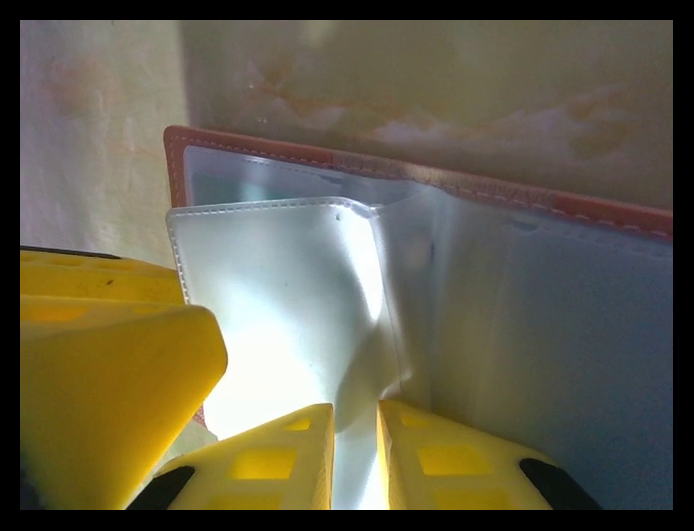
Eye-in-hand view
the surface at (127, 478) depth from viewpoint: 6.3 cm
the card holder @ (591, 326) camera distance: 6.3 cm
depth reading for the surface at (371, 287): 8.0 cm
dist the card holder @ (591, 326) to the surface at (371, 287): 3.9 cm
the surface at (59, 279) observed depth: 9.7 cm
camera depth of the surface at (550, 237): 6.4 cm
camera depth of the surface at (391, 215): 7.5 cm
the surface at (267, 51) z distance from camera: 8.9 cm
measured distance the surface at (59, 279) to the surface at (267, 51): 7.4 cm
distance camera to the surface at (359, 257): 7.9 cm
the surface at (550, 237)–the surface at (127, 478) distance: 7.8 cm
